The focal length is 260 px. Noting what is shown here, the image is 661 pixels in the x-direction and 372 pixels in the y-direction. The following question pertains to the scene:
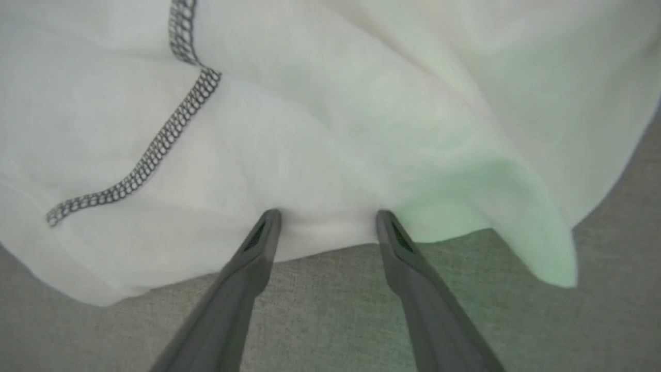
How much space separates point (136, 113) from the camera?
103 millimetres

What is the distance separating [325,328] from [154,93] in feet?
0.389

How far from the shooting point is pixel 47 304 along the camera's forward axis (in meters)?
0.121

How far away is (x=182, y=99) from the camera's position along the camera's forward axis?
0.331ft

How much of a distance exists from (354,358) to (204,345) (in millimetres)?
69

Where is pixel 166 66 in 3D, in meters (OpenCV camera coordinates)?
(-0.064, -0.047, 0.099)

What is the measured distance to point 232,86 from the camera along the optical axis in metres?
0.098

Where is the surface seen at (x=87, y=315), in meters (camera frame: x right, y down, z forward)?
(-0.114, 0.061, 0.115)

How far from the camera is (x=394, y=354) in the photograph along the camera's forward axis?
0.330 ft

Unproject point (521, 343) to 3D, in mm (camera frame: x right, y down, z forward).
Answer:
(72, 59, 92)

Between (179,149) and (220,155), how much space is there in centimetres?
1.8

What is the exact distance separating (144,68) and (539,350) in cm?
18.6

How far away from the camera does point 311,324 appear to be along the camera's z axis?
0.106 metres

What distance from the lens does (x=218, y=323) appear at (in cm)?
6.3

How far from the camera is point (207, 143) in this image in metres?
0.103

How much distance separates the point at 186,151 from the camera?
0.104m
